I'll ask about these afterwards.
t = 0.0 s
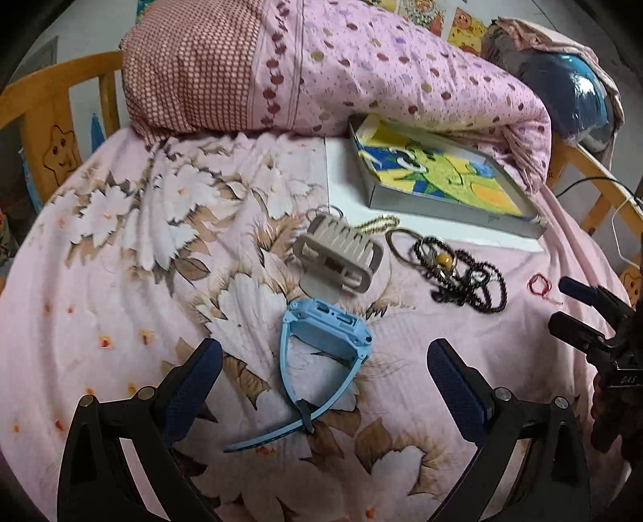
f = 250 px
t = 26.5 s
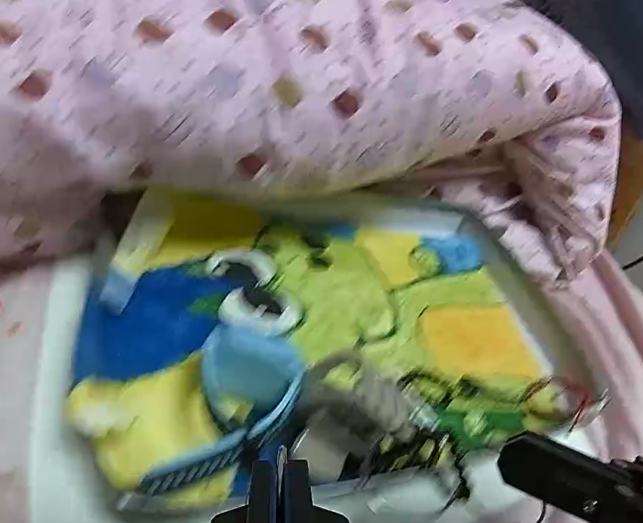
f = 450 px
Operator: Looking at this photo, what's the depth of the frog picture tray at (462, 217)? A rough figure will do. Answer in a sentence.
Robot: The distance between the camera and the frog picture tray at (462, 217) comes out to 18 inches.
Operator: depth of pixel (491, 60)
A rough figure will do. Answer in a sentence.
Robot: In this image, the depth of pixel (491, 60) is roughly 12 inches.
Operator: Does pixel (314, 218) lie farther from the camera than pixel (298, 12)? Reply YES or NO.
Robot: YES.
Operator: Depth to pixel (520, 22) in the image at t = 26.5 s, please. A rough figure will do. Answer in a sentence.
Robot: Relative to the camera, pixel (520, 22) in the image at t = 26.5 s sits at a depth of 13 inches.
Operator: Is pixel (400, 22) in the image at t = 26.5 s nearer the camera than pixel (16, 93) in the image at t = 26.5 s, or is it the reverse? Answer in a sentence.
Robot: Between pixel (400, 22) in the image at t = 26.5 s and pixel (16, 93) in the image at t = 26.5 s, the lens is nearest to pixel (16, 93) in the image at t = 26.5 s.
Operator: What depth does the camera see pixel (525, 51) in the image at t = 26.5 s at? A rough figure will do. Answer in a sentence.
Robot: The z-distance from the camera to pixel (525, 51) in the image at t = 26.5 s is 13 inches.
